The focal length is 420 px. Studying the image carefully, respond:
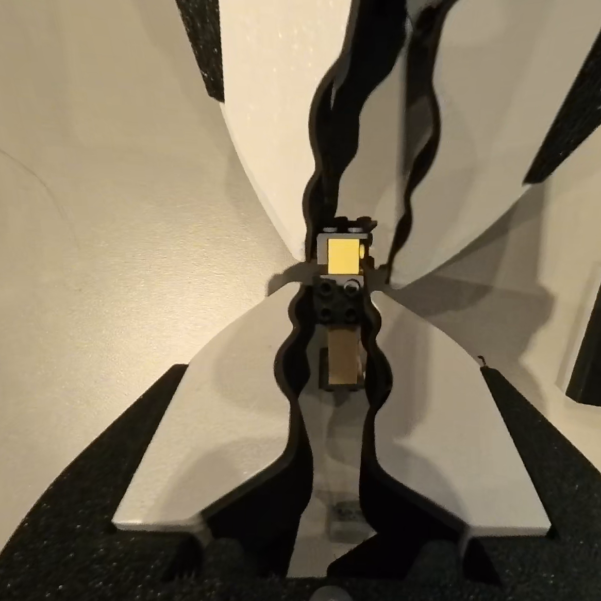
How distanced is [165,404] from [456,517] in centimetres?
5.8

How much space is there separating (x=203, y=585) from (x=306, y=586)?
13 millimetres

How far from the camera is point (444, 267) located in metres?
0.147

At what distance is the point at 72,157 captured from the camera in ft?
0.488

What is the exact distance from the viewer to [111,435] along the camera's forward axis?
7.9 centimetres

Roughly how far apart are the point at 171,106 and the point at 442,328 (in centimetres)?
12.0

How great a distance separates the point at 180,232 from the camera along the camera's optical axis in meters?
0.151

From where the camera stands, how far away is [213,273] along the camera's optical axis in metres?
0.152

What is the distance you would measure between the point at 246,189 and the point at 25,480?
0.466 ft

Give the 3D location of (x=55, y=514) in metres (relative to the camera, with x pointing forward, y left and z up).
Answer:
(0.065, 0.037, -0.033)

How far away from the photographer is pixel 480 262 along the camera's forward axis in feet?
0.479

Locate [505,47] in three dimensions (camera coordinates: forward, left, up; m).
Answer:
(0.075, -0.038, 0.046)

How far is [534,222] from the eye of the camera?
143mm

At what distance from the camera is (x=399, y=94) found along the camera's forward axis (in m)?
0.139

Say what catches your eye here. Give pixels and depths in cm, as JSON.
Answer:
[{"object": "tan tile", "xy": [341, 358], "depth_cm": 13.6}]
